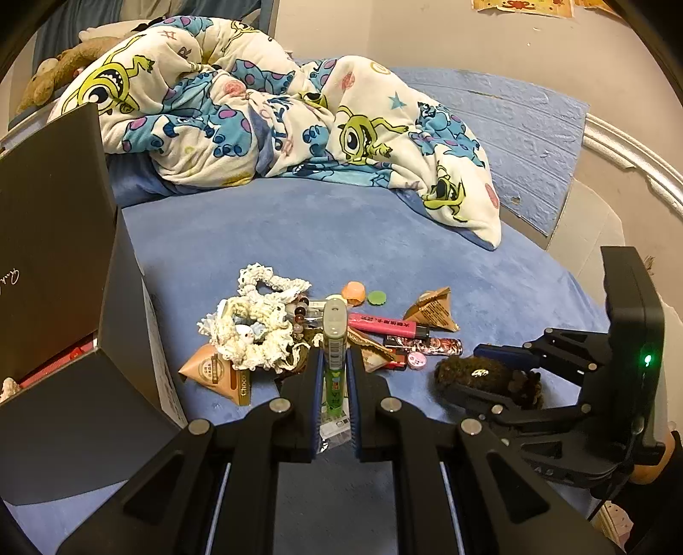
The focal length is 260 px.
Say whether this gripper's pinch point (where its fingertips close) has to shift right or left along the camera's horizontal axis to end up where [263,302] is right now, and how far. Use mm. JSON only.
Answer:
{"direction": "left", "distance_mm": 55}

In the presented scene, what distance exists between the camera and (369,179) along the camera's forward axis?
1.834 feet

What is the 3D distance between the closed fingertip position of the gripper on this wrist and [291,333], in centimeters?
6.5

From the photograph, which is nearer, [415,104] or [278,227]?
[278,227]

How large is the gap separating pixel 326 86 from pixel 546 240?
722mm

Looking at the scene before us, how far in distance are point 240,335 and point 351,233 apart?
262 mm

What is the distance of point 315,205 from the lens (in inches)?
18.25

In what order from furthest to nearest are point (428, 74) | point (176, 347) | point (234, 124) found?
1. point (428, 74)
2. point (234, 124)
3. point (176, 347)

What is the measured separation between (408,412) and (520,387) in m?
0.153

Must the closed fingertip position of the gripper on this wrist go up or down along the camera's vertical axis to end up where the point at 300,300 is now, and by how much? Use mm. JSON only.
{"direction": "up", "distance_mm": 21}

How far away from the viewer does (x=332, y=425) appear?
0.169 meters

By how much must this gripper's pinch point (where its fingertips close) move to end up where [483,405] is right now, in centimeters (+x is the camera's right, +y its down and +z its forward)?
(10.0, 4.5, 1.0)

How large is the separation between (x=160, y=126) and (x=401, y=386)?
60.5cm

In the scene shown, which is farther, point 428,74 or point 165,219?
point 428,74

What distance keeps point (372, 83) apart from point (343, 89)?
80 millimetres

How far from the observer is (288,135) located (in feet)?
1.818

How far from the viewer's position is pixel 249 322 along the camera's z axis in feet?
0.628

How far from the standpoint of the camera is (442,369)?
18.1cm

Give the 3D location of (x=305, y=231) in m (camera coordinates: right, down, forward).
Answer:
(-0.042, -0.082, 0.387)

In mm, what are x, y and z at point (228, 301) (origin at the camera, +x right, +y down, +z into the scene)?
(-78, 12, 183)

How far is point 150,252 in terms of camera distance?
327 millimetres

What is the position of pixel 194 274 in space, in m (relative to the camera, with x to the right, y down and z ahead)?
(-0.174, -0.014, 0.294)

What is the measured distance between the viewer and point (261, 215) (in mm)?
424

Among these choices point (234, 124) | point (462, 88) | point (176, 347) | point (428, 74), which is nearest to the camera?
point (176, 347)

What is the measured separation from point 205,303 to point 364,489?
0.233m

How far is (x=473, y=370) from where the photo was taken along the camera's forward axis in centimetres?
17.1

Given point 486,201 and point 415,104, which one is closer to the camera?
point 486,201
